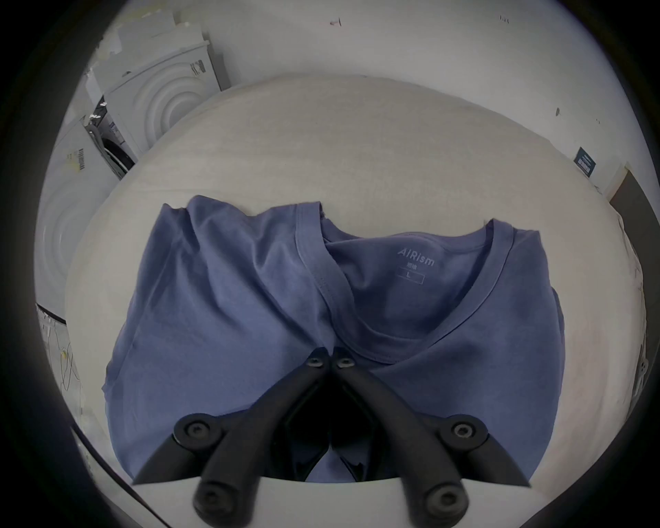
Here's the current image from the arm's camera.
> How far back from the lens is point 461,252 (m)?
0.123 meters
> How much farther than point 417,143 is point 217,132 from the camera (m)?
0.073 meters
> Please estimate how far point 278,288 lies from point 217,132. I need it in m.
0.357 meters
